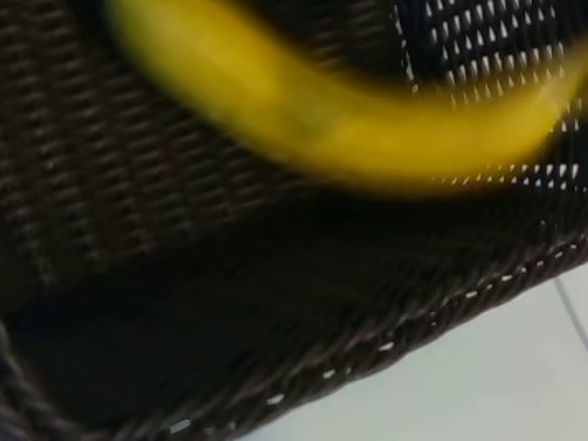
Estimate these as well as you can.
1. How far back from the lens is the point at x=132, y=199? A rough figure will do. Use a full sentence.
The point at x=132, y=199 sits 33 cm from the camera.
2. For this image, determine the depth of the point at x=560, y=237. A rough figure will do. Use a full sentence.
The distance from the camera to the point at x=560, y=237 is 34 cm.
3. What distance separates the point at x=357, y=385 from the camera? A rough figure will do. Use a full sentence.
The estimated depth of the point at x=357, y=385 from the camera is 41 cm.
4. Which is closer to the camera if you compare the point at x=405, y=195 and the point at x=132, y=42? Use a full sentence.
Weighing the point at x=405, y=195 against the point at x=132, y=42 for camera distance, the nearer is the point at x=132, y=42.
